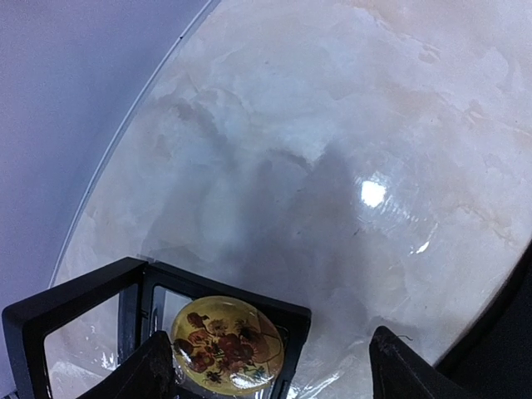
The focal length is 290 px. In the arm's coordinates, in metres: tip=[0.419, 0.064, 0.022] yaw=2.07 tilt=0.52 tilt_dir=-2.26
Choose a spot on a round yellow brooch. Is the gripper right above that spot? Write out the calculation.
Round yellow brooch: at (226, 345)
Going straight down, the gripper lands at: (270, 345)
Gap right in the picture ~ -0.016 m
Gap up in the picture ~ 0.000 m
Picture right, in the arm's axes = (cos(yaw), sin(yaw)) = (cos(2.07), sin(2.07)) = (-0.479, 0.878)
Picture up, in the arm's axes = (-sin(yaw), cos(yaw)) = (-0.878, -0.479)
Move = gap right * picture right + gap up * picture up = -0.016 * (-0.479, 0.878) + 0.000 * (-0.878, -0.479) = (0.008, -0.014) m
Goal = tip + move = (0.419, 0.064) + (0.008, -0.014) = (0.427, 0.050) m
Length of the move = sqrt(0.008**2 + (-0.014)**2) = 0.016 m
Lined up (within 0.02 m)? 0.016 < 0.02, so yes
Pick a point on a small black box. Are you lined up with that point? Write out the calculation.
Small black box: at (75, 316)
Going straight down, the gripper lands at: (270, 345)
Gap right in the picture ~ -0.048 m
Gap up in the picture ~ 0.018 m
Picture right, in the arm's axes = (cos(yaw), sin(yaw)) = (cos(2.07), sin(2.07)) = (-0.479, 0.878)
Picture up, in the arm's axes = (-sin(yaw), cos(yaw)) = (-0.878, -0.479)
Move = gap right * picture right + gap up * picture up = -0.048 * (-0.479, 0.878) + 0.018 * (-0.878, -0.479) = (0.007, -0.051) m
Goal = tip + move = (0.419, 0.064) + (0.007, -0.051) = (0.426, 0.013) m
Length of the move = sqrt(0.007**2 + (-0.051)**2) = 0.051 m
Lined up (within 0.02 m)? 0.051 >= 0.02, so no
